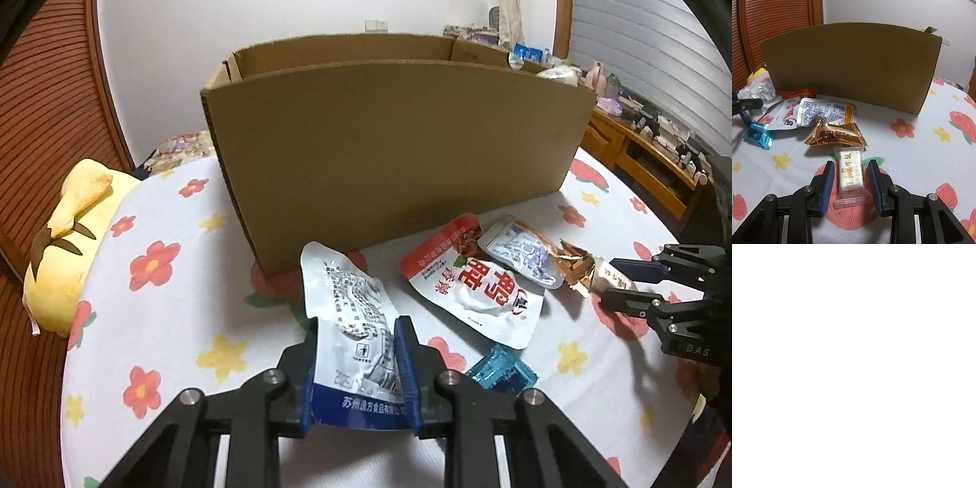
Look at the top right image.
The estimated length of the gold wrapper @ column 837, row 136 is 5.4 cm.
Looking at the silver packet @ column 823, row 113 and the gold wrapper @ column 837, row 136, the one further back is the silver packet.
In this image, the depth of the small blue candy @ column 759, row 136 is roughly 14.4 cm.
